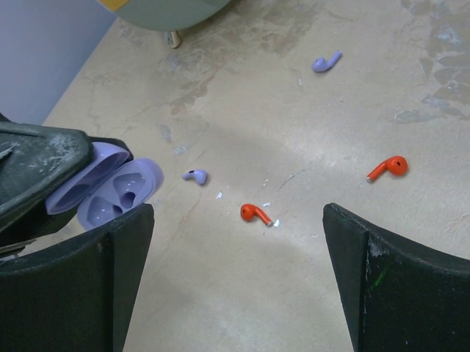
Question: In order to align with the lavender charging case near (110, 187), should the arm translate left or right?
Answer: left

